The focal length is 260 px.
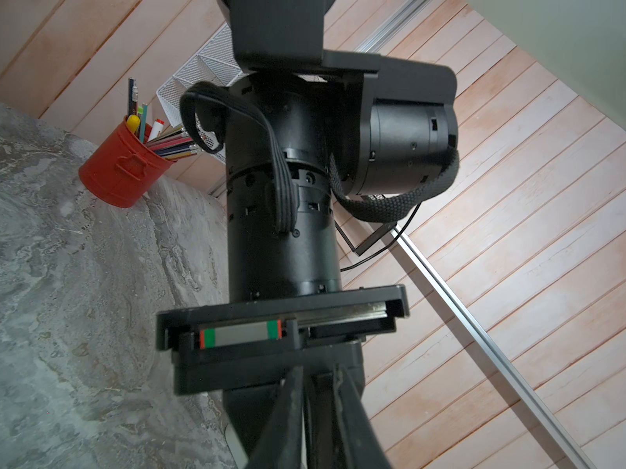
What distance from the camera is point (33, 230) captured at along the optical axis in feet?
1.056

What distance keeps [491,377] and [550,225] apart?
364mm

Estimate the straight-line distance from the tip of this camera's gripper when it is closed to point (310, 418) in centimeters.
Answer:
3.0

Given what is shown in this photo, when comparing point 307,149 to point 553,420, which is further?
point 553,420

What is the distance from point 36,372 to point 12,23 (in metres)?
0.460

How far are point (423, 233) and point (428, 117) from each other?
1.986 ft

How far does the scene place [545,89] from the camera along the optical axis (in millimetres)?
680

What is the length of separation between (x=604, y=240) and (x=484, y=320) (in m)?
0.306

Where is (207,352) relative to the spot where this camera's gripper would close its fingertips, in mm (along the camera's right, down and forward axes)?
(-46, -5, 13)

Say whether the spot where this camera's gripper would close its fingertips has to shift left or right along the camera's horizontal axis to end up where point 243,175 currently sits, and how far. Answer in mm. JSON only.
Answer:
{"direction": "left", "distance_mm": 39}

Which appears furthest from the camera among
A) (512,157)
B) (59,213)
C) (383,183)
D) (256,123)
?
(512,157)

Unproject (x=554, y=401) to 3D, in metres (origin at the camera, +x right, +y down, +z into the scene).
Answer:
(0.514, 0.330, 0.547)

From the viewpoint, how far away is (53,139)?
440mm

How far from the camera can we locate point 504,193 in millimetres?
659

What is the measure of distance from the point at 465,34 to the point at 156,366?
108.3 centimetres

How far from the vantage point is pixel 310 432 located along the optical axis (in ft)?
0.372

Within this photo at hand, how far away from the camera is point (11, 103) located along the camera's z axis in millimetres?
443

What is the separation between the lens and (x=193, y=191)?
30.05 inches

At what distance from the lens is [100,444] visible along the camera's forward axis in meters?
0.248

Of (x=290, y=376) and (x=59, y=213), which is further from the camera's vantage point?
(x=59, y=213)

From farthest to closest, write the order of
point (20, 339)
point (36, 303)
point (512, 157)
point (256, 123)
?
1. point (512, 157)
2. point (36, 303)
3. point (20, 339)
4. point (256, 123)

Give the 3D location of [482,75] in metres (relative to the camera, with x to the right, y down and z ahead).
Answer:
(0.491, -0.430, 0.740)

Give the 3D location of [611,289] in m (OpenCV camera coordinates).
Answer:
(0.644, 0.110, 0.550)

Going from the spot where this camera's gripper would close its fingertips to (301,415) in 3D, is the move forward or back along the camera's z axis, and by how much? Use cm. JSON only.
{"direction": "back", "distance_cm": 1.9}

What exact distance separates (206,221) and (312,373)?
0.665 m

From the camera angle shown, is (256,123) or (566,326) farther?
(566,326)

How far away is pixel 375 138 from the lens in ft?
0.467
